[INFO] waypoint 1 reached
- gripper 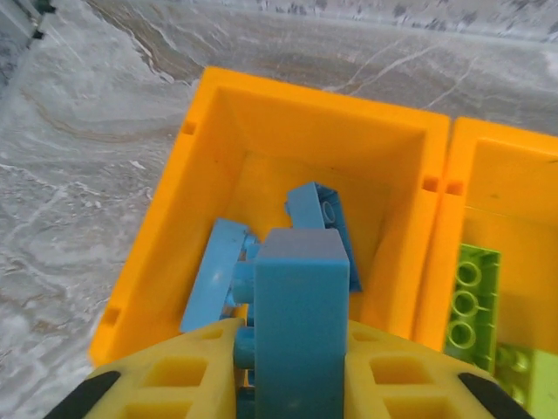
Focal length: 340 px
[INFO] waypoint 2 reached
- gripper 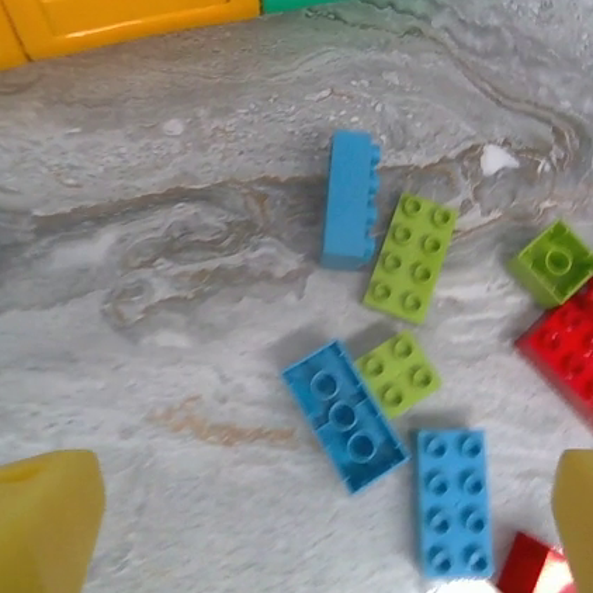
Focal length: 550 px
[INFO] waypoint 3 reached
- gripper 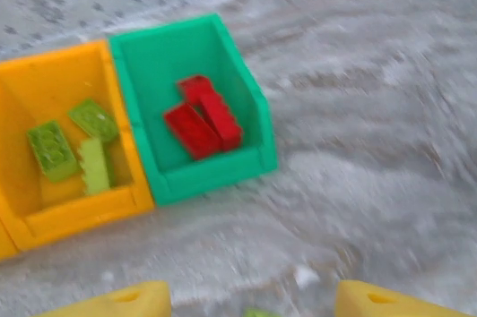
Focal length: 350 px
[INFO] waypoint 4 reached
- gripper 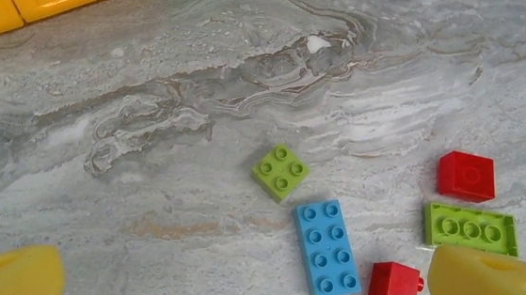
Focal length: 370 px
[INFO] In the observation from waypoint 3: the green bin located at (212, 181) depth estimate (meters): 0.33
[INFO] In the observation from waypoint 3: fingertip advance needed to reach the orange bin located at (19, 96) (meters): 0.29
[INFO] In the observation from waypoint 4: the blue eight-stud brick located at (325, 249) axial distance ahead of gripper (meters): 0.13
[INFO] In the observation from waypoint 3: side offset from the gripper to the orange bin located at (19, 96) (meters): left: 0.25
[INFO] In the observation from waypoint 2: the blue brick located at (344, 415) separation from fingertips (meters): 0.16
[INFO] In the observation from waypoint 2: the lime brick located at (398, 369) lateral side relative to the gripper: right
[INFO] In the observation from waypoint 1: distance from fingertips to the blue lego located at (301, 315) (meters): 0.03
